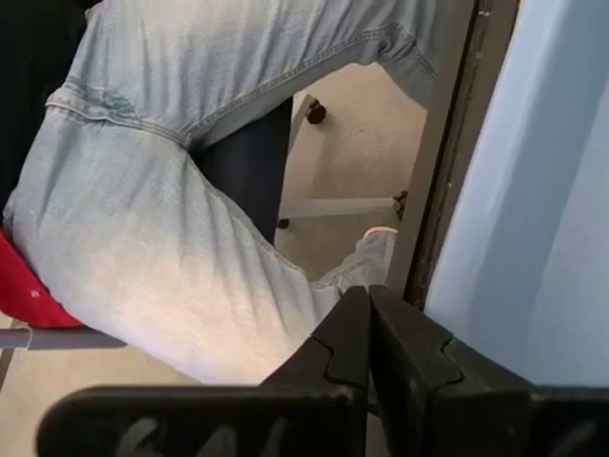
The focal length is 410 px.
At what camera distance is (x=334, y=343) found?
0.233ft

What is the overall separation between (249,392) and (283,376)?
2.6 cm

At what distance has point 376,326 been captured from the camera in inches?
3.40

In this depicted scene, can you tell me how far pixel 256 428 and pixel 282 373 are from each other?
2.6 centimetres

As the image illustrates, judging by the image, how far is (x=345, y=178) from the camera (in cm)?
85.9

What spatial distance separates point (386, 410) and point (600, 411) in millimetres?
56

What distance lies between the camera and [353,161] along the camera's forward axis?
85.7cm

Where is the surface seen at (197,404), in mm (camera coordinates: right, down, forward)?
(-9, 15, 35)

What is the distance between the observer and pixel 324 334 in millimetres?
75

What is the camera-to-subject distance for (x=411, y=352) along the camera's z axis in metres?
0.068

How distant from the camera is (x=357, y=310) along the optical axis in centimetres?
8.6

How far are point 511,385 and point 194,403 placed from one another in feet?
0.146

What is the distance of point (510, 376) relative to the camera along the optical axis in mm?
58

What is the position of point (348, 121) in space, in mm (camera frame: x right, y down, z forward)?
(95, -230, 878)

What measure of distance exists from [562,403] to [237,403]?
0.027 meters

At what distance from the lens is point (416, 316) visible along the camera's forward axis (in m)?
0.083

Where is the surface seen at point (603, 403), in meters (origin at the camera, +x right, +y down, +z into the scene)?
(0.025, 0.015, 0.033)
